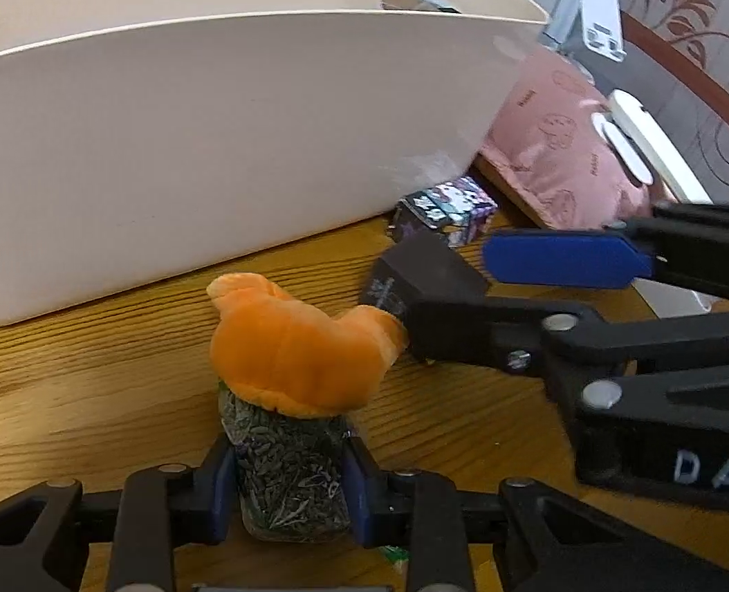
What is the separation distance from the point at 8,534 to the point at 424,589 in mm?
72

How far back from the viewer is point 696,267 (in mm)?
143

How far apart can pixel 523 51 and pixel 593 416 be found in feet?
0.586

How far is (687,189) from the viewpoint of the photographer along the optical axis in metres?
0.253

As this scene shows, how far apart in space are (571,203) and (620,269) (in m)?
0.112

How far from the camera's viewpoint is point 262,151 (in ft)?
0.538

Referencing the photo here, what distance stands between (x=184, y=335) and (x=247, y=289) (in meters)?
0.060

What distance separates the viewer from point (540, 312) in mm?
114

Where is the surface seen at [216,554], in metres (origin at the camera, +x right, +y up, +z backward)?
(-0.046, -0.083, -0.145)

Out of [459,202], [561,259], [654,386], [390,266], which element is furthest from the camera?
[459,202]

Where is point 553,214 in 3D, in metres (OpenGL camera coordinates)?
(0.103, 0.045, -0.266)

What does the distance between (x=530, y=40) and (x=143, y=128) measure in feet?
0.542

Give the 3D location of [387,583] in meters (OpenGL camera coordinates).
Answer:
(0.010, -0.096, -0.155)

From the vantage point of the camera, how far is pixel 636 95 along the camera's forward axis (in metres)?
0.733

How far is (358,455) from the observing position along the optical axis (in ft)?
0.403

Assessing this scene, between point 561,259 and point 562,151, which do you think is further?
point 562,151

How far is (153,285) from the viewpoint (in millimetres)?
201

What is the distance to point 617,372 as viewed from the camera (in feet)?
0.303

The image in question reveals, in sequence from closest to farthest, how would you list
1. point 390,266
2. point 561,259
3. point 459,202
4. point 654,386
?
point 654,386, point 561,259, point 390,266, point 459,202

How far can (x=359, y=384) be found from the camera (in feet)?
0.437

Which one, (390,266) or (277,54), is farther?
(390,266)

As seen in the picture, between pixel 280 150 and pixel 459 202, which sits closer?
pixel 280 150

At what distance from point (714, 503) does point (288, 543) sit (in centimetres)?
13.0
